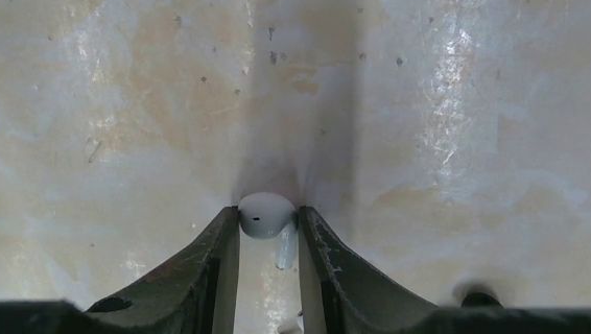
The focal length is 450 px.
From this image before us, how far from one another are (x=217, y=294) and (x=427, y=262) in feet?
0.285

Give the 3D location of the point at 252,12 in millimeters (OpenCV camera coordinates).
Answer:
(-12, -43, 122)

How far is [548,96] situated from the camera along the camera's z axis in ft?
0.412

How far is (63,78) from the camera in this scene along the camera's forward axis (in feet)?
0.451

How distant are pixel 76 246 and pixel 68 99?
6.0 centimetres

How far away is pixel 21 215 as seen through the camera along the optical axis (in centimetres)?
16.5

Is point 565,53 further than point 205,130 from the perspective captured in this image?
No

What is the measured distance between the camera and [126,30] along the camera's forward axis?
0.421 feet

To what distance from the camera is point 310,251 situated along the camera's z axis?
11.2 cm

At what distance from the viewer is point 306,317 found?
5.11 inches

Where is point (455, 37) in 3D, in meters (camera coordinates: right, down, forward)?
(0.043, -0.035, 0.120)

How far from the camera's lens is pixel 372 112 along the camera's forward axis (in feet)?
0.436

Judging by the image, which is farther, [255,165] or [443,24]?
[255,165]

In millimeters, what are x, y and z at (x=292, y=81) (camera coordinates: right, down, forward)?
(-1, -25, 131)

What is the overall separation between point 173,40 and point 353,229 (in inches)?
3.26

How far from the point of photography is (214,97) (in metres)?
0.135

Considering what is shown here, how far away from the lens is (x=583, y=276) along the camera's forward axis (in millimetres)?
152

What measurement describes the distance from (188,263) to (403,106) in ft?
0.245

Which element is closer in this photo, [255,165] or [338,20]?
[338,20]

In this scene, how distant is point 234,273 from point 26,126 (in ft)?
0.282

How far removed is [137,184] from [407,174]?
0.294 ft
